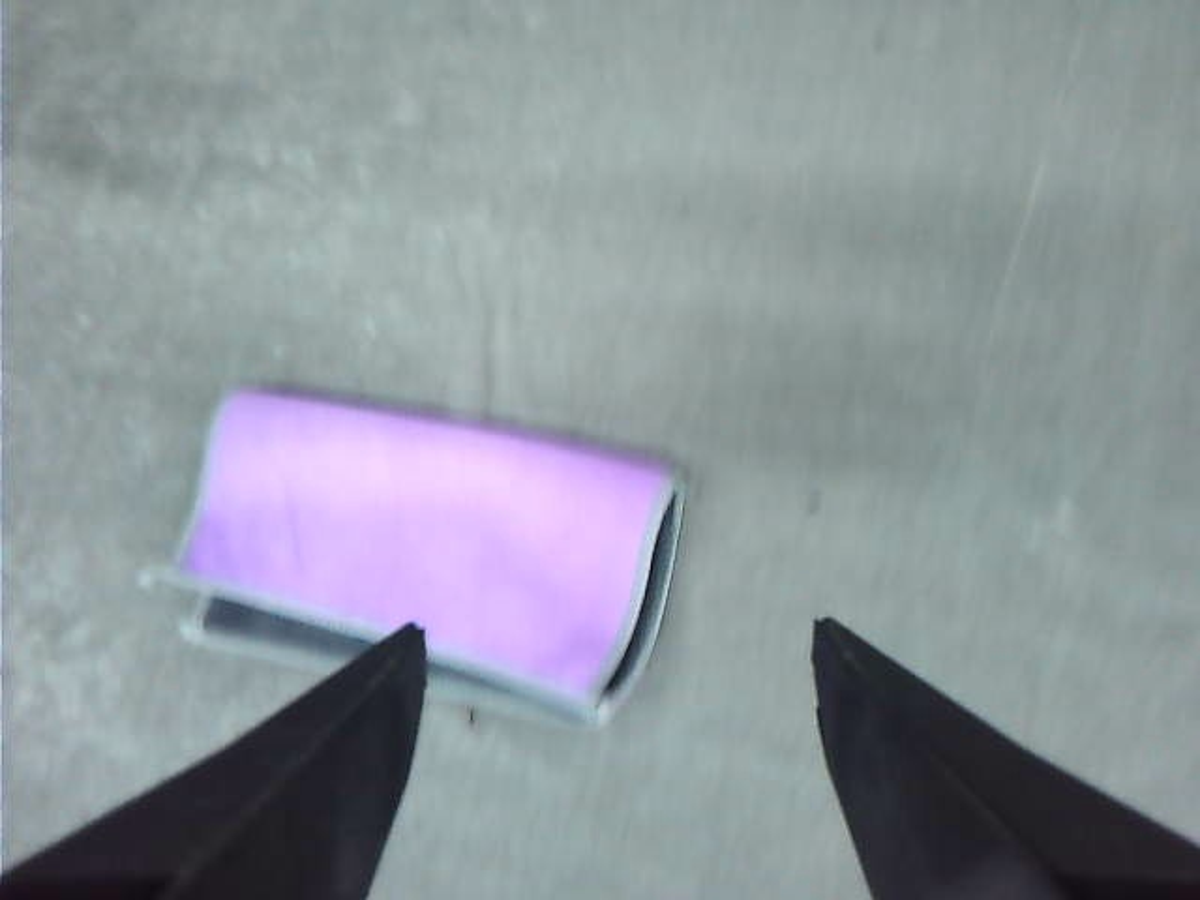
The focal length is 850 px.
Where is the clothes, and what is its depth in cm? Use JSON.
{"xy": [441, 544], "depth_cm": 40.0}
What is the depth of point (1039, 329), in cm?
38.3
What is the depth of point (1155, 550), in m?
0.355
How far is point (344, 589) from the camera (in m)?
0.402
